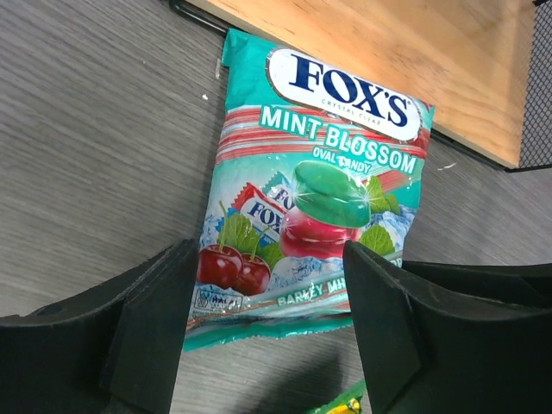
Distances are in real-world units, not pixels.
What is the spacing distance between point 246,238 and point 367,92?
0.104 m

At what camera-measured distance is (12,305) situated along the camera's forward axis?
5.29 inches

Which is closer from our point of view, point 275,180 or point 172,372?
point 172,372

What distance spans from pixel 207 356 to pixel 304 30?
0.594 feet

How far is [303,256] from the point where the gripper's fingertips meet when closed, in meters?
0.023

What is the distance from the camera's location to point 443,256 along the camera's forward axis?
25.7cm

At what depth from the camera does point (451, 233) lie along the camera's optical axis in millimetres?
262

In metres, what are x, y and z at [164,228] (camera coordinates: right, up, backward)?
(-0.054, -0.009, -0.163)

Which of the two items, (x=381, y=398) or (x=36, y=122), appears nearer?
(x=381, y=398)

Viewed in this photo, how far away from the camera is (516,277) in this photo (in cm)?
16.2

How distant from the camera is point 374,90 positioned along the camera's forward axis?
18.8 centimetres

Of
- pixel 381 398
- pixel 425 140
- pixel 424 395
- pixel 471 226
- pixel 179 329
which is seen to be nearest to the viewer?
pixel 424 395

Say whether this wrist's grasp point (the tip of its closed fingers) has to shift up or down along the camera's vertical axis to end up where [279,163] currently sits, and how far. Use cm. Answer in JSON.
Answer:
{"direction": "up", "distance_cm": 4.0}

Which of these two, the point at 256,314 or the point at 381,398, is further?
the point at 256,314

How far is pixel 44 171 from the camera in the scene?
141 mm

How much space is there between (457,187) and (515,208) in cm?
8.4

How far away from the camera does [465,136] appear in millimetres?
249

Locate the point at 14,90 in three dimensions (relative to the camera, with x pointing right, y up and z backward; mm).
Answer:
(-108, 49, -138)

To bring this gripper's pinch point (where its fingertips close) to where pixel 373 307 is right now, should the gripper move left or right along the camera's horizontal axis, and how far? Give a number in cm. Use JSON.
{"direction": "right", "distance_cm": 3.4}

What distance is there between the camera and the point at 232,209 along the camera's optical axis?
0.158 m

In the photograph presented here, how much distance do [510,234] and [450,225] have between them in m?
0.083

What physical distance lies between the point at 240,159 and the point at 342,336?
0.419 feet

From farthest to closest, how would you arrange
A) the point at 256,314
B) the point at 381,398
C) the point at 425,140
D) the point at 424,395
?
the point at 425,140, the point at 256,314, the point at 381,398, the point at 424,395

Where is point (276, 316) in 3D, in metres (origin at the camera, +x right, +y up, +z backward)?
(0.000, -0.052, -0.163)

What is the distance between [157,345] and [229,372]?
87 millimetres

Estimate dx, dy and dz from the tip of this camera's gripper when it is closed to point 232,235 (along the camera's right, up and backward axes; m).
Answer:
(-0.017, 0.006, -0.007)

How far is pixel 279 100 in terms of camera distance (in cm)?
16.5
